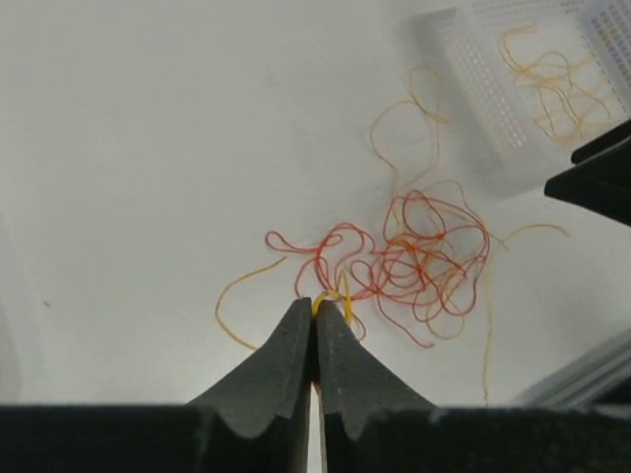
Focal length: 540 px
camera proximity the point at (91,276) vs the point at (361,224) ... The point at (91,276)
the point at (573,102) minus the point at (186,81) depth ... 0.17 meters
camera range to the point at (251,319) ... 0.53 meters
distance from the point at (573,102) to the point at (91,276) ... 0.67 meters
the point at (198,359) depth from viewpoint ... 0.50 meters
